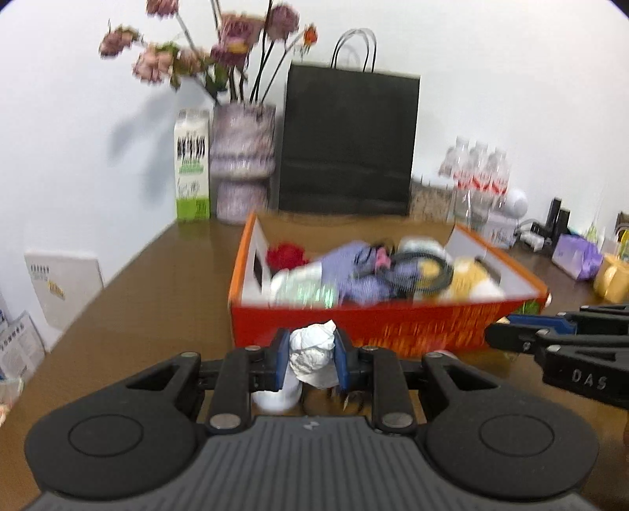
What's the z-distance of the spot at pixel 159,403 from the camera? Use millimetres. 60
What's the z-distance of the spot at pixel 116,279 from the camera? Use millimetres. 348
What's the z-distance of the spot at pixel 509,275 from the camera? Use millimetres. 311
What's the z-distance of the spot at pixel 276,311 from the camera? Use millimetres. 207
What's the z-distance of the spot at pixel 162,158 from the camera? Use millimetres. 616
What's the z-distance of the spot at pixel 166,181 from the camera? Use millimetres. 641
